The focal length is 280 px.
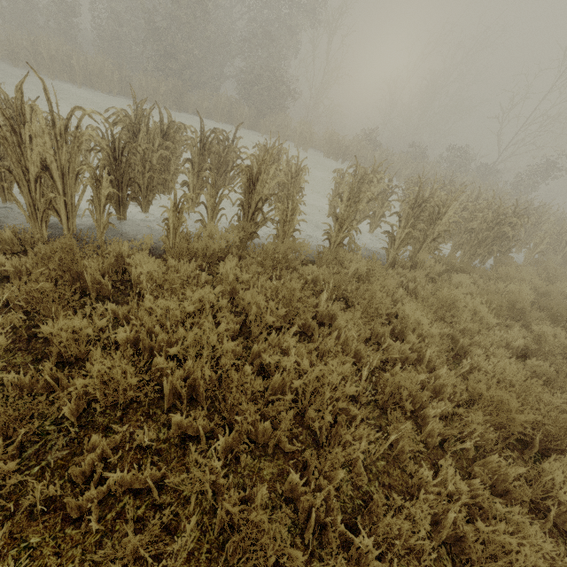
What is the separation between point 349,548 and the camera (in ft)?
7.02

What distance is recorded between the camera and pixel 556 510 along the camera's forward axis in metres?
2.60

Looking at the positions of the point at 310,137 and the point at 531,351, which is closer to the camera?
the point at 531,351

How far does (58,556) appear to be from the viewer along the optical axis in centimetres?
173

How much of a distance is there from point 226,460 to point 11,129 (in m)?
4.38

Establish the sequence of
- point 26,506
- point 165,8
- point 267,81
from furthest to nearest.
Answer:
point 267,81 → point 165,8 → point 26,506

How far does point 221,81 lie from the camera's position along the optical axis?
79.0ft

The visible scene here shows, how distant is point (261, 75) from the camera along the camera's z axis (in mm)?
20594

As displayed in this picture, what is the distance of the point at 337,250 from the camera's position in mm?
5566

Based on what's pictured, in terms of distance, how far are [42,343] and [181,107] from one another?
68.0 ft

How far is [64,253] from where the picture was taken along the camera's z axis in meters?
3.27

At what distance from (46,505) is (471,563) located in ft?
10.5

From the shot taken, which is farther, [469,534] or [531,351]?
[531,351]

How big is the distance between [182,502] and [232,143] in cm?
805

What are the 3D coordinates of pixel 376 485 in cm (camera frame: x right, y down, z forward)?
(84, 183, 257)

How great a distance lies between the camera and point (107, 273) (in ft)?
11.9

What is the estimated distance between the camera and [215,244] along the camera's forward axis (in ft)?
14.4

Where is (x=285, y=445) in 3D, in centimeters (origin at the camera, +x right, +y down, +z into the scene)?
(2, 147, 257)

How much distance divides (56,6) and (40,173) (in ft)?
88.4

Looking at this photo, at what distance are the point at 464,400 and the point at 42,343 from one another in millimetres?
4695

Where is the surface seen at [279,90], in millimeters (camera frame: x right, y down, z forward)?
(-312, -15091, 22203)

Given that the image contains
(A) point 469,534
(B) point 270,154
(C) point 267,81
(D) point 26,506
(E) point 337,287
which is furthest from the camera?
(C) point 267,81

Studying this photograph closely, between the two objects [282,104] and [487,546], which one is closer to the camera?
[487,546]
